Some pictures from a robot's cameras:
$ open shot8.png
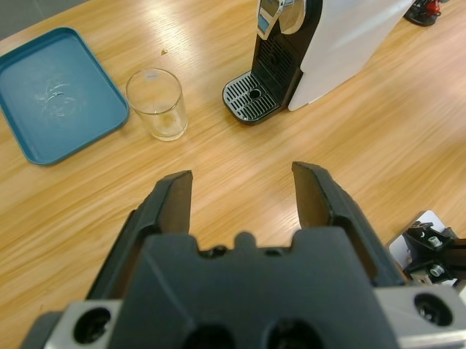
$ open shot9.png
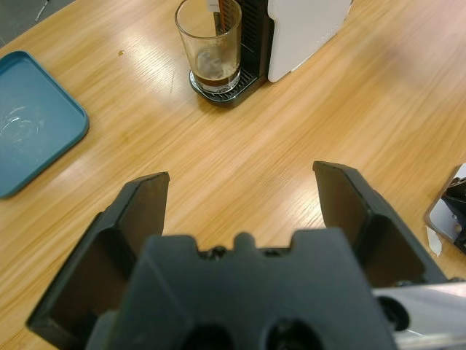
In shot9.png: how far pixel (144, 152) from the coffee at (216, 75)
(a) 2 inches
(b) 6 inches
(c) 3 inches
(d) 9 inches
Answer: (b) 6 inches
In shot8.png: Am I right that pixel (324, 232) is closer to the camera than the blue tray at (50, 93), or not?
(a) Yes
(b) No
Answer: (a) Yes
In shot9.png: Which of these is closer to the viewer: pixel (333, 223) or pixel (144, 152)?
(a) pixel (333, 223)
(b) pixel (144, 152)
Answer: (a) pixel (333, 223)
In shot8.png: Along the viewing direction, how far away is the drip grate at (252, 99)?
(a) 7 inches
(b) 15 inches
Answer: (b) 15 inches
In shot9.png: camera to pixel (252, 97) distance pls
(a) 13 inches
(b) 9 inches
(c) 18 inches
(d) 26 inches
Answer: (a) 13 inches
